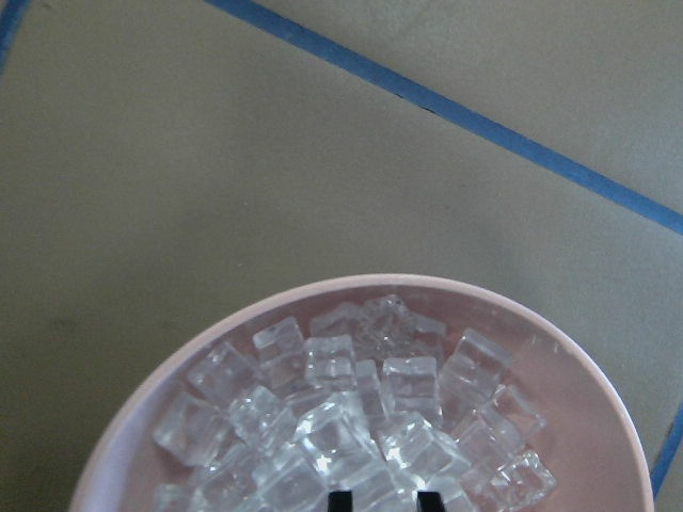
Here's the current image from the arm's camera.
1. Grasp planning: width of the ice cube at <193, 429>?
Around 26 mm.
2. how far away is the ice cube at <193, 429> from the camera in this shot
Around 198 mm.
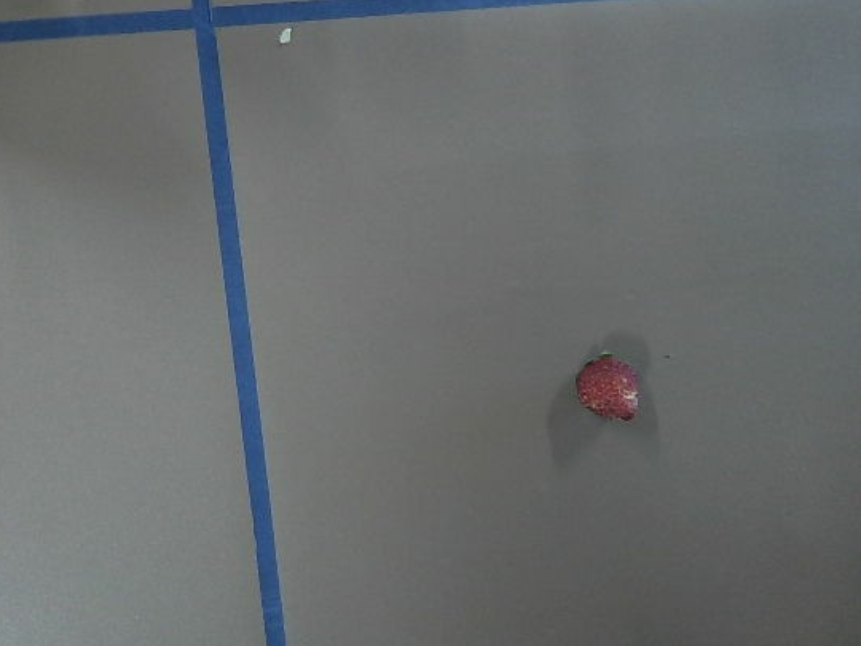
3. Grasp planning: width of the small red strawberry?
Around 31 mm.
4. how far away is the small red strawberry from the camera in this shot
Around 367 mm.
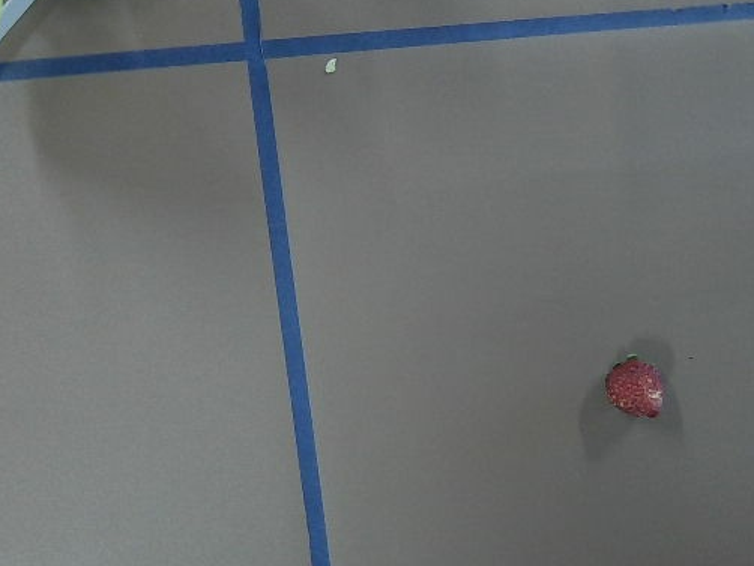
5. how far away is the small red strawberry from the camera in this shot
Around 372 mm.
